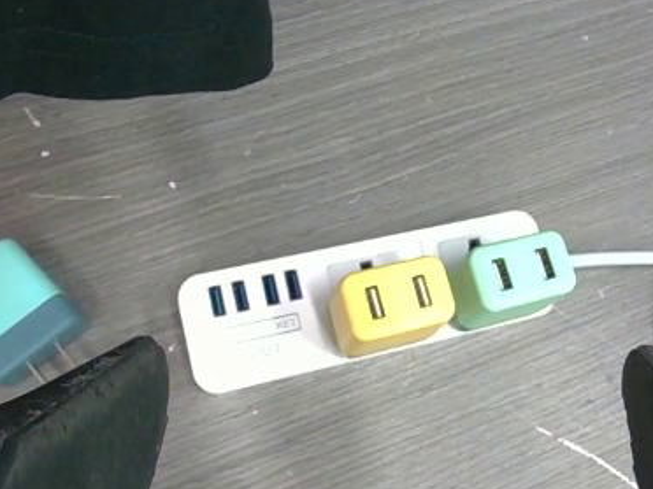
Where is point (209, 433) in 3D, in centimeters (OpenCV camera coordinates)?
(-4.9, 8.1, 32.9)

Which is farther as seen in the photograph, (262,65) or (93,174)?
(93,174)

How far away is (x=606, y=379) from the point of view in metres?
0.353

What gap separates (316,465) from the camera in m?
0.331

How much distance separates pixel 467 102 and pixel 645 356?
0.862 ft

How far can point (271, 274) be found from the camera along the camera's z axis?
0.317m

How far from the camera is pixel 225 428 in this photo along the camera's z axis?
1.083 ft

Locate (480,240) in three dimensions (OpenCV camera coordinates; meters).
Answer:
(0.068, -0.001, 0.327)

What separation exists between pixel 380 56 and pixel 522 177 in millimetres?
92

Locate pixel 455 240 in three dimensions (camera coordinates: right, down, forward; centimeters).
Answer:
(5.7, -0.1, 32.7)

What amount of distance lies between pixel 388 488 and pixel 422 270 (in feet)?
0.373

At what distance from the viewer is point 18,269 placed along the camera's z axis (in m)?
0.308

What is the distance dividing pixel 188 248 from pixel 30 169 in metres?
0.075

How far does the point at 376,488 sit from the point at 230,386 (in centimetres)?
8.3

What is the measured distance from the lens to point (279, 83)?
0.366 m

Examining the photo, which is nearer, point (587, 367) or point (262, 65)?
point (262, 65)

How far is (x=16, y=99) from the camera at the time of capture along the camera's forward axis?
0.350 metres

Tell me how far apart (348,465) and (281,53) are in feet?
0.638

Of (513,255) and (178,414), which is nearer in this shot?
(513,255)

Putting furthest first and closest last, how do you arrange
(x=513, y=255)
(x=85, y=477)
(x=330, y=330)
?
(x=330, y=330), (x=513, y=255), (x=85, y=477)

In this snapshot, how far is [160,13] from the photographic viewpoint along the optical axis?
169 millimetres

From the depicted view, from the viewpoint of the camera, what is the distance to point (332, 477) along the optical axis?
330 mm

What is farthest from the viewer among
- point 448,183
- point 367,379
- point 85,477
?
point 448,183
